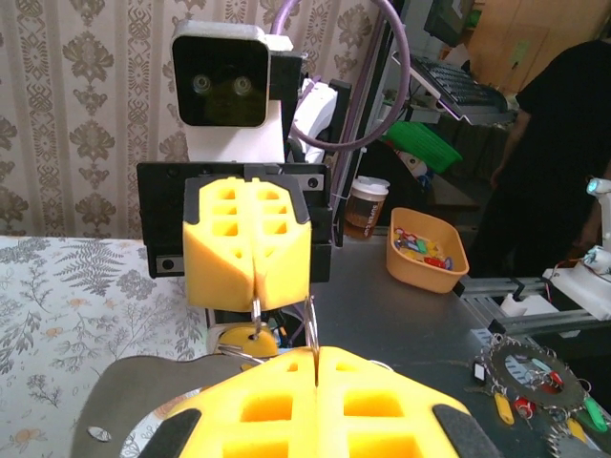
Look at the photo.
I need the width of the cup. Give it in centimetres.
Answer:
about 7.9 centimetres
Estimate the actual length of the cup. Give it in centimetres.
Answer:
about 14.4 centimetres
please estimate depth for the orange tub
Give it in centimetres.
Answer:
about 73.8 centimetres
